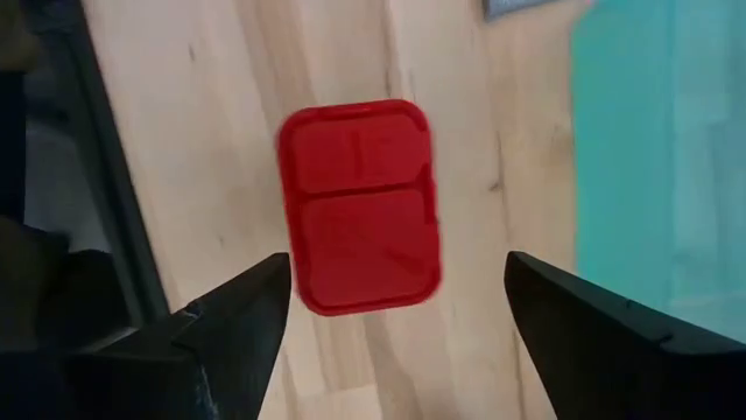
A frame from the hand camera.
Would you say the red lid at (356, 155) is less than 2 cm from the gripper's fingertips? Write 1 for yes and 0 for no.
0
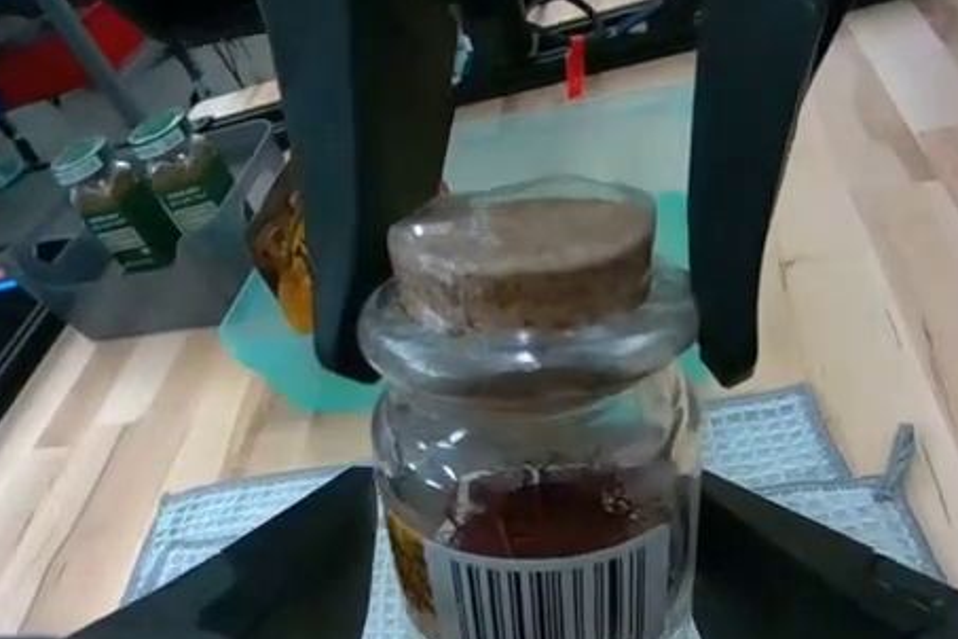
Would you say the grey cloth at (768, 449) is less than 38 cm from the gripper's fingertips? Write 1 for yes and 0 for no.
1
